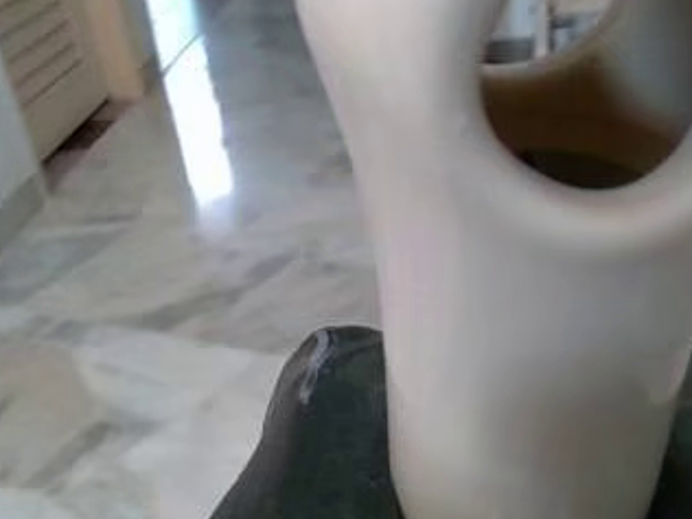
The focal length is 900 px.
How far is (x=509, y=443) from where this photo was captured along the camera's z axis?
58 mm

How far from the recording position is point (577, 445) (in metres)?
0.058

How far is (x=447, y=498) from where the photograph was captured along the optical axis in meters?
0.062

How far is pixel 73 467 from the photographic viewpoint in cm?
128.7

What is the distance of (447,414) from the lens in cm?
5.9

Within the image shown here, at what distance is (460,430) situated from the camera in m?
0.059

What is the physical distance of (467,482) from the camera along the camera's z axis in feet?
0.199
